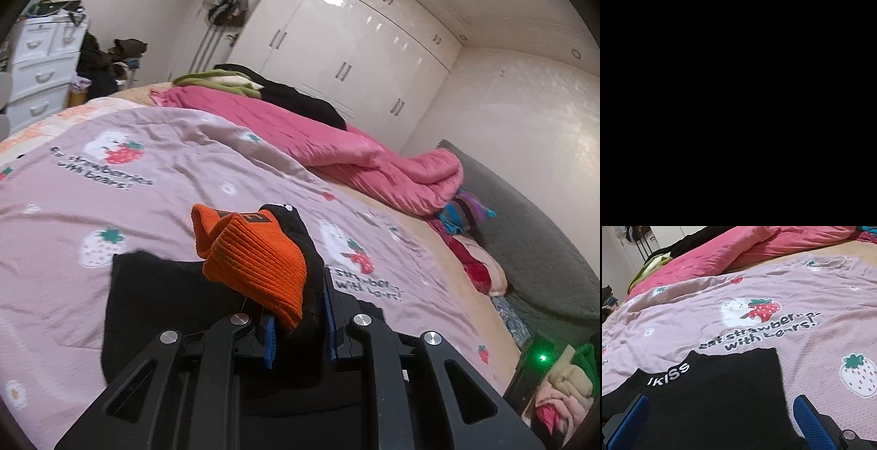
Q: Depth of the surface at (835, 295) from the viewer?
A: 37.0cm
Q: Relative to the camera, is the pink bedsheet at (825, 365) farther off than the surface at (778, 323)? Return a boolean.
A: False
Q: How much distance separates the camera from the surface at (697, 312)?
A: 50.1cm
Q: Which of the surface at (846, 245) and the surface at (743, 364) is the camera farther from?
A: The surface at (846, 245)
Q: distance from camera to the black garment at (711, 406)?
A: 23.0cm
